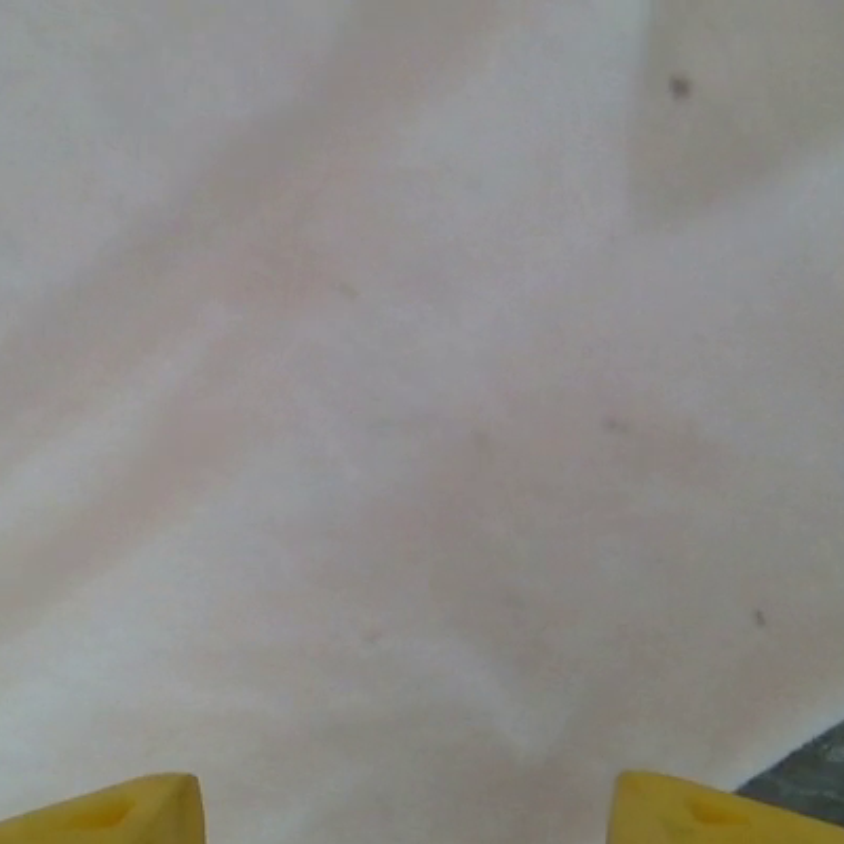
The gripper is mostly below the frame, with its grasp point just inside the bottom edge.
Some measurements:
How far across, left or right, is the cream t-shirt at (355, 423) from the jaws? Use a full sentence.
The arm's lateral step to align the jaws with the cream t-shirt at (355, 423) is 0.8 cm to the left.
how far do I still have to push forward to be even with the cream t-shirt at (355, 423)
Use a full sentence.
Along where the gripper points, the separation between its tips and the cream t-shirt at (355, 423) is 5.6 cm.
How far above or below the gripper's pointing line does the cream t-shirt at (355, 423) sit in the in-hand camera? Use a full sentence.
In the gripper's frame, the cream t-shirt at (355, 423)'s up/down displacement from the approach line is 2.5 cm up.
